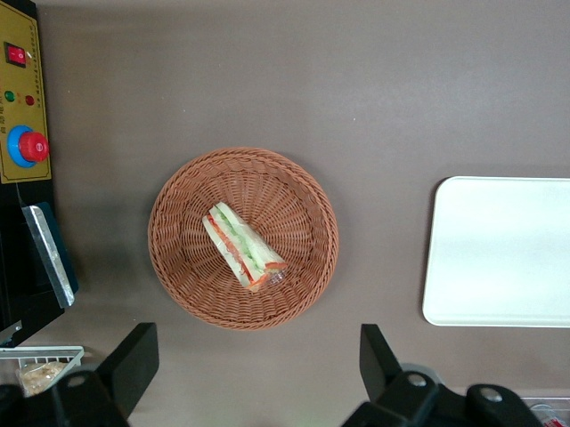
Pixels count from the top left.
Edge to edge, the round reddish-brown wicker basket spans 11 inches.
From where the picture was taken, the round reddish-brown wicker basket is about 22 inches away.
